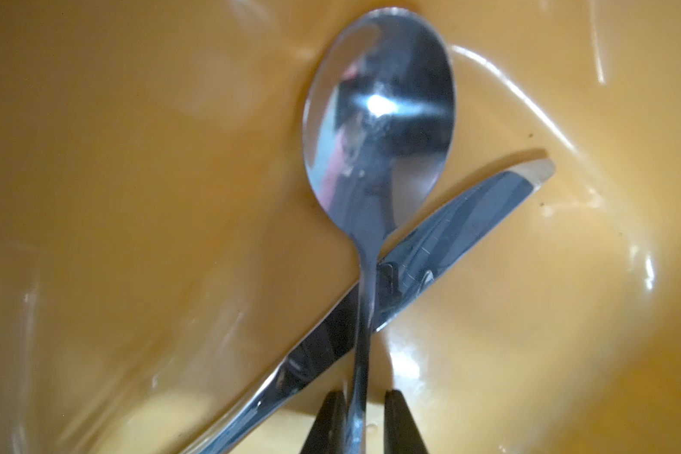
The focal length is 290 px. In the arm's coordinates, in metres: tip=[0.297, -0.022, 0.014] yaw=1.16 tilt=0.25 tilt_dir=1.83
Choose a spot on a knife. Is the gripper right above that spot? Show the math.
Knife: at (451, 225)
Going straight down, the gripper lands at: (360, 409)
Gap right in the image: about 0.026 m
Gap up in the image: about 0.056 m
Image right, in the arm's axes = (cos(yaw), sin(yaw)) = (cos(1.16), sin(1.16)) = (0.399, 0.917)
Image up, in the arm's axes = (-sin(yaw), cos(yaw)) = (-0.917, 0.399)
Move = gap right * image right + gap up * image up = 0.026 * (0.399, 0.917) + 0.056 * (-0.917, 0.399) = (-0.041, 0.046) m
Goal = tip + move = (0.297, -0.022) + (-0.041, 0.046) = (0.256, 0.024) m
Length of the move = sqrt((-0.041)^2 + 0.046^2) = 0.062 m
Lined up (within 0.02 m)? 0.062 >= 0.02, so no
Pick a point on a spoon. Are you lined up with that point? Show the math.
Spoon: at (378, 113)
Going straight down, the gripper lands at: (360, 409)
Gap right in the image: about 0.004 m
Gap up in the image: about 0.083 m
Image right, in the arm's axes = (cos(yaw), sin(yaw)) = (cos(1.16), sin(1.16)) = (0.399, 0.917)
Image up, in the arm's axes = (-sin(yaw), cos(yaw)) = (-0.917, 0.399)
Move = gap right * image right + gap up * image up = 0.004 * (0.399, 0.917) + 0.083 * (-0.917, 0.399) = (-0.075, 0.037) m
Goal = tip + move = (0.297, -0.022) + (-0.075, 0.037) = (0.222, 0.015) m
Length of the move = sqrt((-0.075)^2 + 0.037^2) = 0.084 m
Lined up (within 0.02 m)? 0.084 >= 0.02, so no
